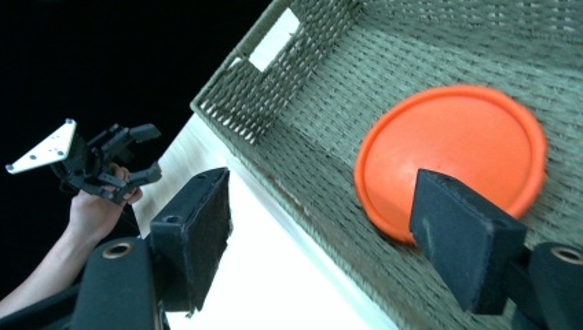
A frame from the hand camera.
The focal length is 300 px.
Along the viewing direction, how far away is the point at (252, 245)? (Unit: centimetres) 36.9 centimetres
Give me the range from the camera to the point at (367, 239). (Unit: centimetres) 28.1 centimetres
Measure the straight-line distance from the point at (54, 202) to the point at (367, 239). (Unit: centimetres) 132.2 centimetres
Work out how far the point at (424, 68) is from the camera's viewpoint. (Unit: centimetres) 32.4 centimetres
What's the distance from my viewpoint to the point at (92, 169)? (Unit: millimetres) 426 millimetres
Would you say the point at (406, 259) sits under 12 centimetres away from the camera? No
